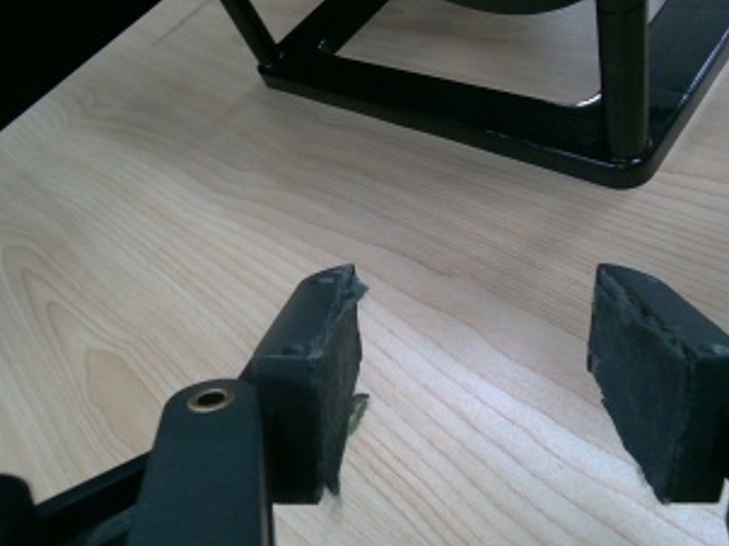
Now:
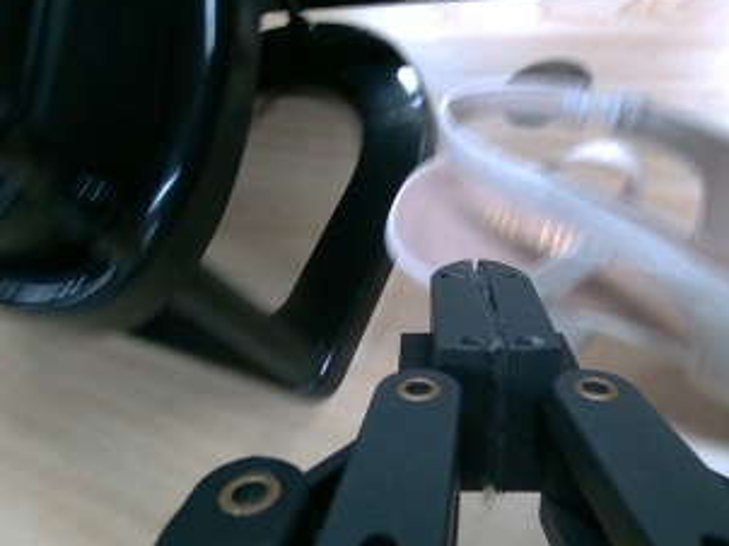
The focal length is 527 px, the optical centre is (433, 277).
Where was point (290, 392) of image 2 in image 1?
[596, 176]
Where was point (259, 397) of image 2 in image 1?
[555, 177]
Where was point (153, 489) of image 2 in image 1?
[436, 242]
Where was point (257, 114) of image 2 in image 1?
out of view
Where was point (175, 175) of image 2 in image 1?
out of view
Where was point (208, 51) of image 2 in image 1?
out of view
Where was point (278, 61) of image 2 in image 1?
out of view
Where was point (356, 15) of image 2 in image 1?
out of view
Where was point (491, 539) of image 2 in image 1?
out of view
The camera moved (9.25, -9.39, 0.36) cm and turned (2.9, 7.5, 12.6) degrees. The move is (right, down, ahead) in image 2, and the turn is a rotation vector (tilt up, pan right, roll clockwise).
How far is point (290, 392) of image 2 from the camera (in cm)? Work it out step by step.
In image 1: (596, 176)
Lens distortion: small
Without the rotation = (596, 176) rotated by (-2.9, -7.5, -12.6) degrees = (500, 181)
Disparity in y = 181 - 392 = -211 px
Pixels from centre = 181 - 277 = -96 px
Depth = (focal length * move down - pixels from centre * move ahead) / disparity = (527 * (-9.39) - (-96) * 0.36) / (-211) = (-4948.53 - (-34.56)) / (-211) = -4913.97 / (-211) = 23.3 cm
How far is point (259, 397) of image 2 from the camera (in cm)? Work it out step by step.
In image 1: (555, 177)
Lens distortion: small
Without the rotation = (555, 177) rotated by (-2.9, -7.5, -12.6) degrees = (463, 190)
Disparity in y = 190 - 397 = -207 px
Pixels from centre = 190 - 277 = -87 px
Depth = (focal length * move down - pixels from centre * move ahead) / disparity = (527 * (-9.39) - (-87) * 0.36) / (-207) = (-4948.53 - (-31.32)) / (-207) = -4917.21 / (-207) = 23.8 cm
